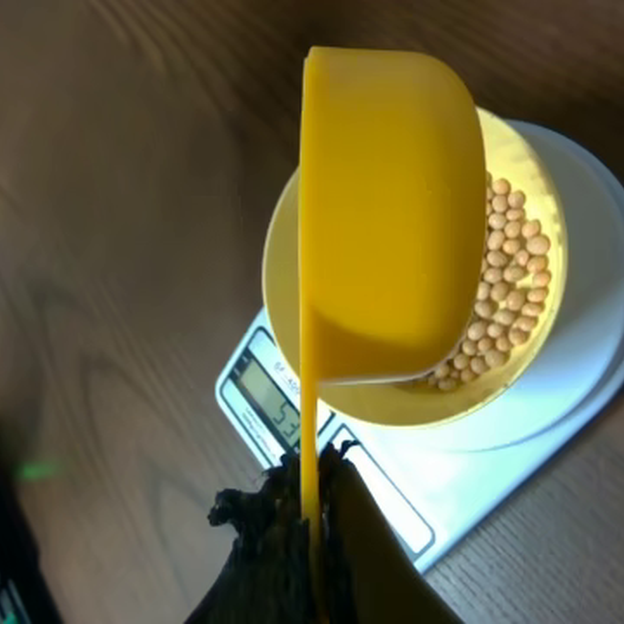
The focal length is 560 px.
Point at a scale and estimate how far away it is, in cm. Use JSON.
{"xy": [442, 470], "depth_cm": 24.6}
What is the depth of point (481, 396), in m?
0.190
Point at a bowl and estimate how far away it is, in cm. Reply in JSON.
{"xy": [396, 404], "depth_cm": 21.8}
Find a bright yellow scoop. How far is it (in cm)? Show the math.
Position in the image: (392, 191)
Edge pixels: (300, 301), (472, 301)
Apparent span = 472 - 300 = 172 px
Actual span ≈ 2.9 cm
Distance from the camera = focal length × actual span / apparent span = 560 × 2.9 / 172 = 9.4 cm
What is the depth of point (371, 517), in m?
0.071
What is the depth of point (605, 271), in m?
0.201
